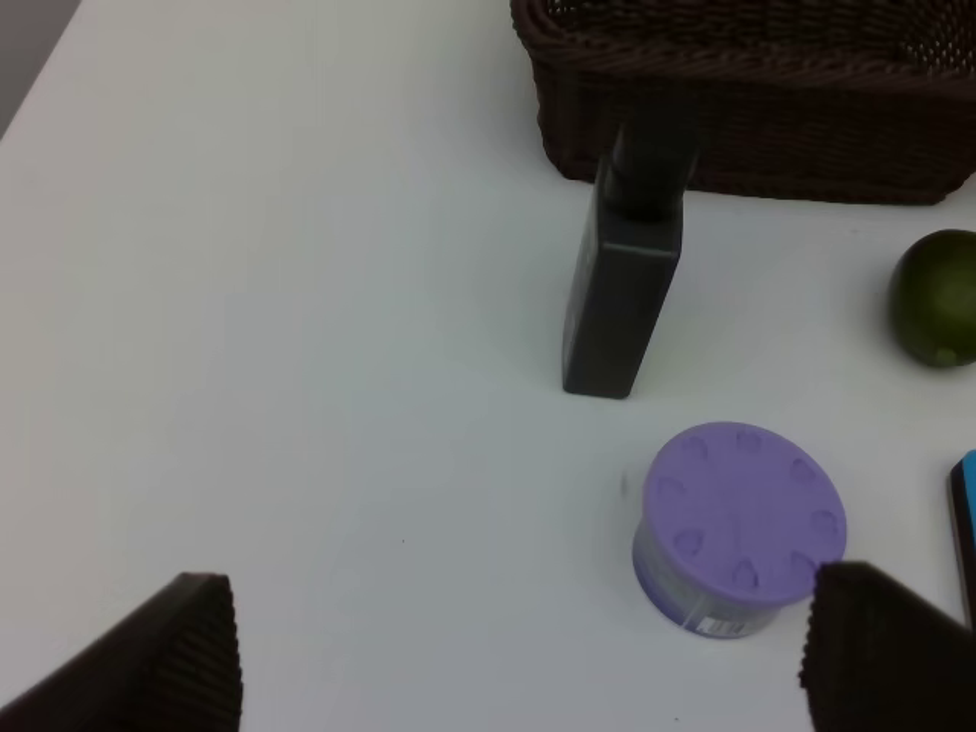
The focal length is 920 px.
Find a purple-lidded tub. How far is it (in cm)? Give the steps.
Pixel: (743, 514)
Opposite edges: (654, 602), (804, 452)
Size in pixels = √((804 - 654)² + (602 - 452)²) = 212 px
Actual size ≈ 8.4 cm
Distance from the camera = focal length · actual size / size in pixels = 920 · 8.4 / 212 = 36.5 cm
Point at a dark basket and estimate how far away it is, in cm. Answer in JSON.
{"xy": [831, 99], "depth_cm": 45.4}
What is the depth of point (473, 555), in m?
0.389
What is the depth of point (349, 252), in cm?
48.7
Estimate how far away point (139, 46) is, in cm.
57.7
